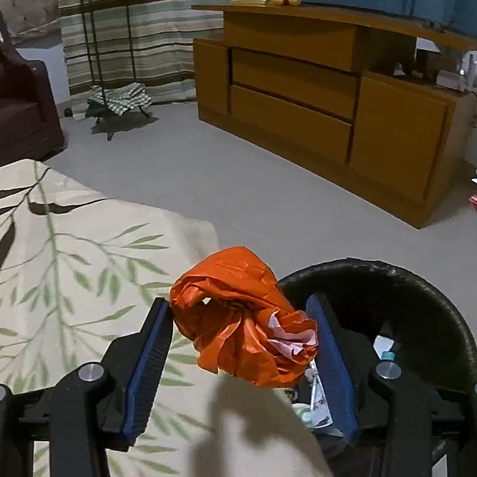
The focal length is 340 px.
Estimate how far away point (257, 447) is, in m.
0.133
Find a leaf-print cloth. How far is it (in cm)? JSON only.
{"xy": [11, 277], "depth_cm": 22.0}
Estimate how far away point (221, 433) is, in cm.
13.9
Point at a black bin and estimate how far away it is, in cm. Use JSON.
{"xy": [374, 297], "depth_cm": 36.8}
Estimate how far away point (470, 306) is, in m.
0.851
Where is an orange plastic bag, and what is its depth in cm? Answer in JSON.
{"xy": [247, 330], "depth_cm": 10.4}
